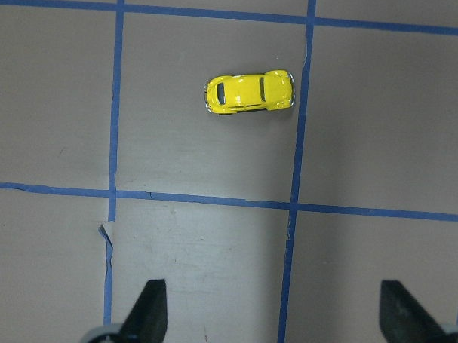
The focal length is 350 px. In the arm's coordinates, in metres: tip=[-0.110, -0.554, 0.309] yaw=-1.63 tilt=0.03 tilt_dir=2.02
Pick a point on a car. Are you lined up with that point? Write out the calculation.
Car: at (249, 93)
Going straight down, the gripper lands at: (259, 178)
Offset right in the image ≈ -0.012 m
Offset up in the image ≈ 0.108 m
Image right, in the arm's axes = (cos(yaw), sin(yaw)) = (cos(-1.63), sin(-1.63)) = (-0.059, -0.998)
Image up, in the arm's axes = (-sin(yaw), cos(yaw)) = (0.998, -0.059)
Move = offset right × image right + offset up × image up = -0.012 × (-0.059, -0.998) + 0.108 × (0.998, -0.059) = (0.108, 0.006) m
New position = tip + move = (-0.110, -0.554) + (0.108, 0.006) = (-0.002, -0.548) m
Distance to move = √(0.108² + 0.006²) = 0.108 m
Lined up (within 0.02 m)? 0.108 ≥ 0.02, so no
